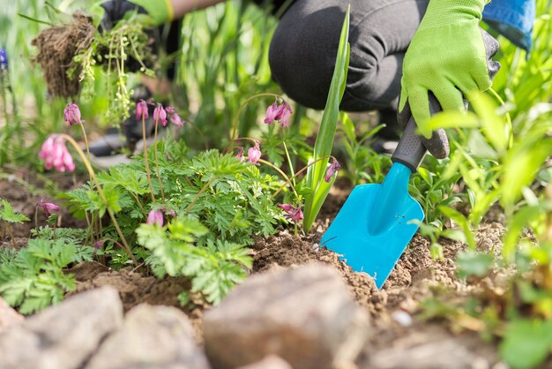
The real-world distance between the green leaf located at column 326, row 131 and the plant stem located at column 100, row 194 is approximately 27.6 cm.
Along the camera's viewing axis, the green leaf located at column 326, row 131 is 95.8 cm out.
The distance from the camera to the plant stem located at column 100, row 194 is 82.4 cm.
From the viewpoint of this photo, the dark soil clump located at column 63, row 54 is 106.6 cm away.
